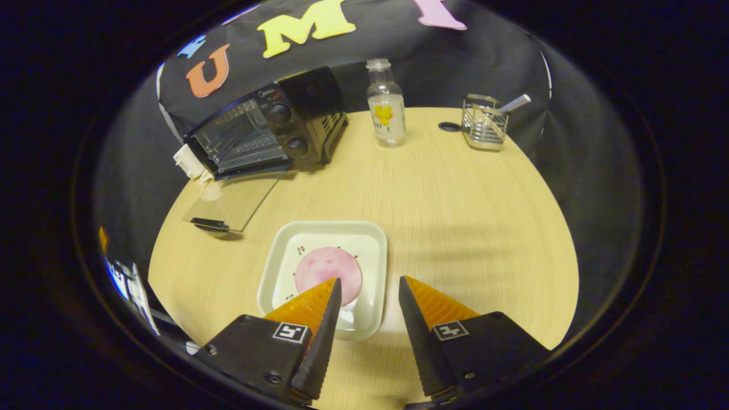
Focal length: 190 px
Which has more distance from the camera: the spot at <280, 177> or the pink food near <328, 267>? The spot at <280, 177>
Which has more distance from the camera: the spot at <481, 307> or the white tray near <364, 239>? The white tray near <364, 239>
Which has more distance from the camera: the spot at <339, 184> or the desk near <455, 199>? The spot at <339, 184>
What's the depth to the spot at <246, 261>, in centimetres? About 21.4 cm
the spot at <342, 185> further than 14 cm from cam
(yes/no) Yes
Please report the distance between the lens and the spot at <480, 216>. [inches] About 7.3 in
